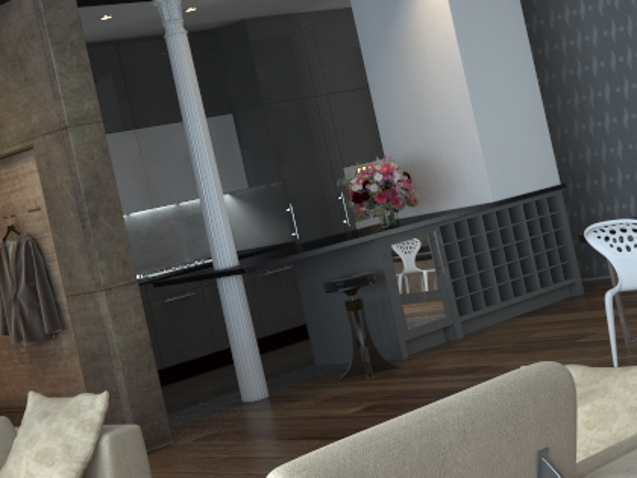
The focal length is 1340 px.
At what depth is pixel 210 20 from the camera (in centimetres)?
1191

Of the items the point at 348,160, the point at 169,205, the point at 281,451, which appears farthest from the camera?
the point at 348,160

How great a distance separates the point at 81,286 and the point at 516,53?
4.71 meters

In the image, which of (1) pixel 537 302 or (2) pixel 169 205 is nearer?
(1) pixel 537 302

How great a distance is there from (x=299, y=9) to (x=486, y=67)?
237 centimetres

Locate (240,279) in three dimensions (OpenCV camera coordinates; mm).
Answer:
(-544, 284, 9355)

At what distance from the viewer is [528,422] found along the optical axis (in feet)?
8.43

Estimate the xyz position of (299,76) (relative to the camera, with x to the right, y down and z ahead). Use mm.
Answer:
(-182, -1527, 12688)

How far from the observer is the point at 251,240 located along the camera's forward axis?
1276 centimetres

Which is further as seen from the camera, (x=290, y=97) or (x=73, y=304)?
(x=290, y=97)

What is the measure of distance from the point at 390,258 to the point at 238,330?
52.1 inches

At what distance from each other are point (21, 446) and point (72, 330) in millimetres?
3170

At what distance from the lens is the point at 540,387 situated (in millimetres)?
2611

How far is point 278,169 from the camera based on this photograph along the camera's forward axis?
12337 mm

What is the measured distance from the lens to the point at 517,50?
37.0 ft

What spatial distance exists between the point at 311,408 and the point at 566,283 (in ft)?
11.9

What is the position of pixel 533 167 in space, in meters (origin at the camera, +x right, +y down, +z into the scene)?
(1.73, -0.58, 11.21)

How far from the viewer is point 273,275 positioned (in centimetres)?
1214

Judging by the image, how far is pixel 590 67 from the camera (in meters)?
12.1

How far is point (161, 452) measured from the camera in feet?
26.4

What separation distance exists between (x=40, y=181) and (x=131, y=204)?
3164mm

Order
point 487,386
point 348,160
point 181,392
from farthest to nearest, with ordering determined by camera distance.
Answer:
point 348,160
point 181,392
point 487,386
